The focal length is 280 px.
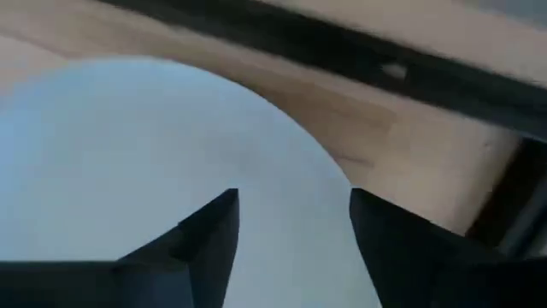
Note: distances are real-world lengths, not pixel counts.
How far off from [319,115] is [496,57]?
3.07 inches

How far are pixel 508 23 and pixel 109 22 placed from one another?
18.0cm

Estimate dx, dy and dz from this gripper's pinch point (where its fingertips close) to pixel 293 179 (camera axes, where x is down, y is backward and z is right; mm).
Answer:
(-5, -40, 2)

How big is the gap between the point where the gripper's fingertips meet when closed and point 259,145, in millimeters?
46

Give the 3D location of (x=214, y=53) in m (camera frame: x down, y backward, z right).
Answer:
(-0.049, -0.136, -0.028)

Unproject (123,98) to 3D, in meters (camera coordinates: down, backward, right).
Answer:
(-0.028, -0.141, -0.075)

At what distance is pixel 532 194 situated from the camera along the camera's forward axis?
12.6 centimetres

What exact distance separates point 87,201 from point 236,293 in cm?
10.9

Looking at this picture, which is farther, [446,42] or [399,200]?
[399,200]

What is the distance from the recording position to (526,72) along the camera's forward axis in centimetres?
11.7

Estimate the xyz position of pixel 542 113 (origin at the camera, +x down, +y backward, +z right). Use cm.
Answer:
(-1.7, -11.6, 11.5)

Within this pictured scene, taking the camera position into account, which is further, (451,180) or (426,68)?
(451,180)

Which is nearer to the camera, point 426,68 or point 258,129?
point 426,68

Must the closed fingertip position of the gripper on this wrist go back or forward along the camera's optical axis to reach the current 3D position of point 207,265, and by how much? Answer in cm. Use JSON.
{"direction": "back", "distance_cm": 4.3}

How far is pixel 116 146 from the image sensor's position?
0.16 metres

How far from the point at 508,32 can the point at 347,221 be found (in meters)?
0.11

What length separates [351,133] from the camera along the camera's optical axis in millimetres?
139

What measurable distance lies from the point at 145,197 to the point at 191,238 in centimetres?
11.3

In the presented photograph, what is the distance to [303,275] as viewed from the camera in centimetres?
16.5

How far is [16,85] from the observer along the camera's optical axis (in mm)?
153

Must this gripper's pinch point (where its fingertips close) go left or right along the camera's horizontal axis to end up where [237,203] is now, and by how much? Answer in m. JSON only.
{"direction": "left", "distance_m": 0.022}

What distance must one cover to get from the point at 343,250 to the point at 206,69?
0.12 meters

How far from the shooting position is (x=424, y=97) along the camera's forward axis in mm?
124

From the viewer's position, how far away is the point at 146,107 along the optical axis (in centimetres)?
14.4

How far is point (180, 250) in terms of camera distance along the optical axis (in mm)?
60
